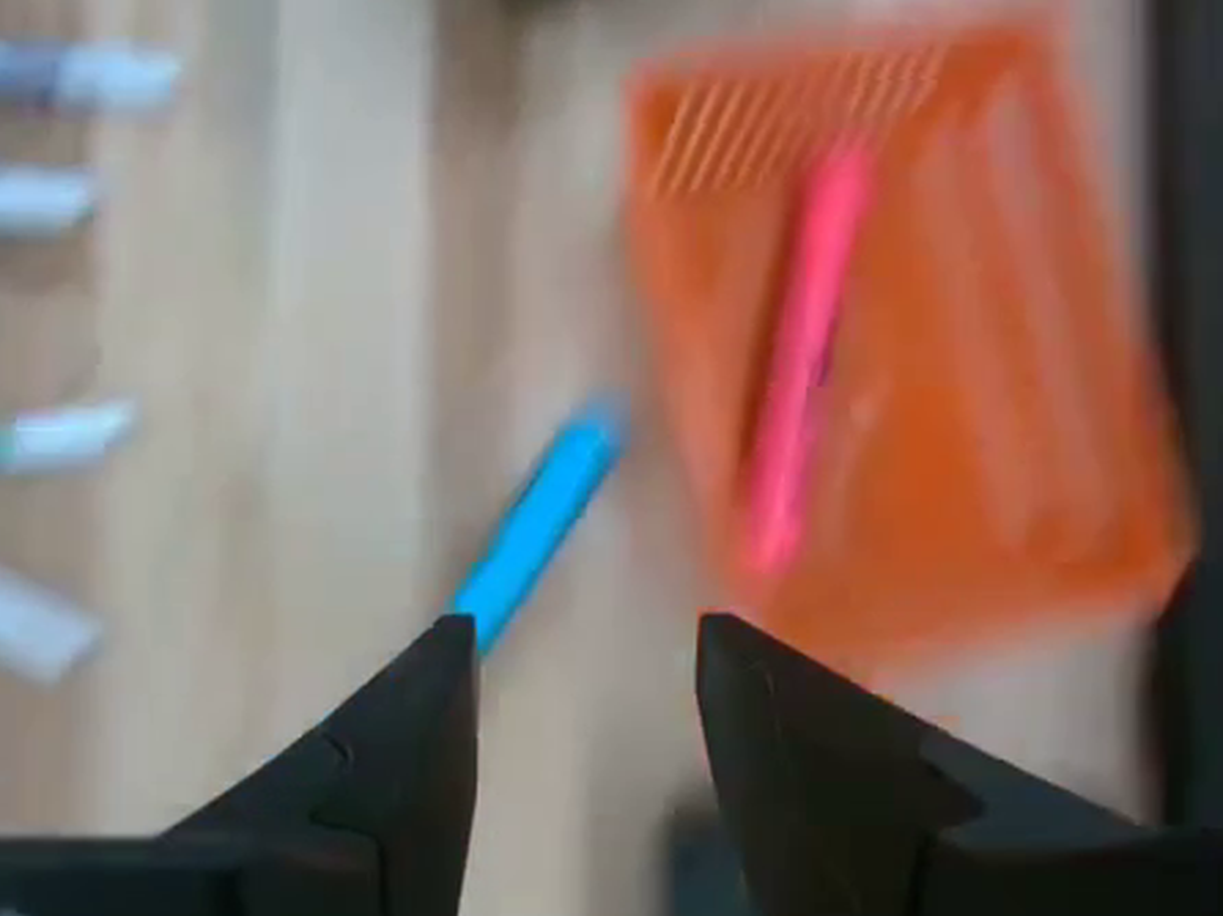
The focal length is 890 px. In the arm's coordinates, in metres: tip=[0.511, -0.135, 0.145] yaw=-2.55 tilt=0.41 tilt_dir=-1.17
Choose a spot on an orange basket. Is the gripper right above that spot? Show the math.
Orange basket: at (911, 349)
Spot straight below the gripper: (501, 577)
Offset right in the picture ≈ 0.124 m
Offset up in the picture ≈ 0.067 m
Picture right, in the arm's axes = (cos(yaw), sin(yaw)) = (cos(-2.55), sin(-2.55)) = (-0.830, -0.558)
Picture up, in the arm's axes = (-sin(yaw), cos(yaw)) = (0.558, -0.830)
Move = offset right * picture right + offset up * picture up = 0.124 * (-0.830, -0.558) + 0.067 * (0.558, -0.830) = (-0.066, -0.125) m
New position = tip + move = (0.511, -0.135) + (-0.066, -0.125) = (0.445, -0.260) m
Distance to move = sqrt((-0.066)^2 + (-0.125)^2) = 0.141 m
Lined up (within 0.02 m)? 0.141 >= 0.02, so no
